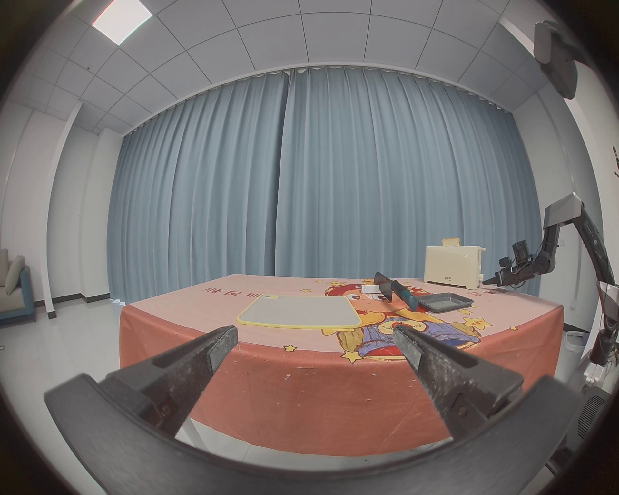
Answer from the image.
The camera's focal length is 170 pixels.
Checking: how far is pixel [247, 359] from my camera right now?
Approximately 20.6 centimetres
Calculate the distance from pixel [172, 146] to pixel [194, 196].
Approximately 89.3 centimetres
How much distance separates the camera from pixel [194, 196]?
Approximately 137.4 centimetres
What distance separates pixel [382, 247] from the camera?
Approximately 119.7 centimetres
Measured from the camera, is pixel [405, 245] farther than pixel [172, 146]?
Nope
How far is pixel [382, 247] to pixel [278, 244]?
Approximately 78.4 centimetres
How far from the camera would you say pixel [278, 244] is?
Approximately 126.1 centimetres
